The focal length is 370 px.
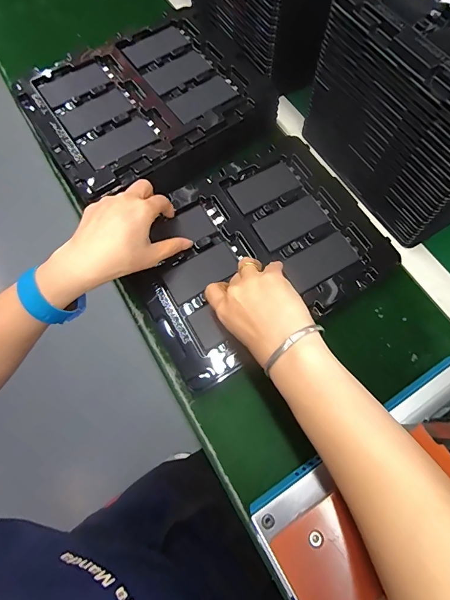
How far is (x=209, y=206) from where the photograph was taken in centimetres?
44.6

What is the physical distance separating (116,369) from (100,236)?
363mm

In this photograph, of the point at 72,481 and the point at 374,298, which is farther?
the point at 72,481

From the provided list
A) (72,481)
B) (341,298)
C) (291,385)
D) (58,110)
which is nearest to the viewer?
(291,385)

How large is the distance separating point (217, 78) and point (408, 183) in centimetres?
27.6

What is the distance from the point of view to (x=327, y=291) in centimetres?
40.5

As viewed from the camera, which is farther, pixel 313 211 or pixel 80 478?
pixel 80 478

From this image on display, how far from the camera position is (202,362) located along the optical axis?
38.4cm

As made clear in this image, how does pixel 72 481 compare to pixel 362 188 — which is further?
pixel 72 481

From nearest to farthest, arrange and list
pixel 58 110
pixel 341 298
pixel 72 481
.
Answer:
pixel 341 298, pixel 58 110, pixel 72 481

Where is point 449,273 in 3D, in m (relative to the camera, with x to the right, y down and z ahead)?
(0.269, -0.033, 0.434)

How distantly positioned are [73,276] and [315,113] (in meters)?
0.349

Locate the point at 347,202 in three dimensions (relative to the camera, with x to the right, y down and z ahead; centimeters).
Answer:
(14.8, -11.8, 43.3)

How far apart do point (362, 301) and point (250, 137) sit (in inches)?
9.71

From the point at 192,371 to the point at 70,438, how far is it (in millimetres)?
363

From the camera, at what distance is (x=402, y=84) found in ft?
1.060

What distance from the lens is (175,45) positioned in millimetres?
481

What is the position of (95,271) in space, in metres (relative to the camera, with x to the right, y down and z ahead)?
(-0.118, -0.027, 0.347)

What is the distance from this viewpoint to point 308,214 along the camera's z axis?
1.436 ft

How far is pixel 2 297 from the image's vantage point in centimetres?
35.8

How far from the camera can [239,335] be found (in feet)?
1.033

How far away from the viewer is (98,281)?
0.353 metres

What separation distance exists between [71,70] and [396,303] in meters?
0.505
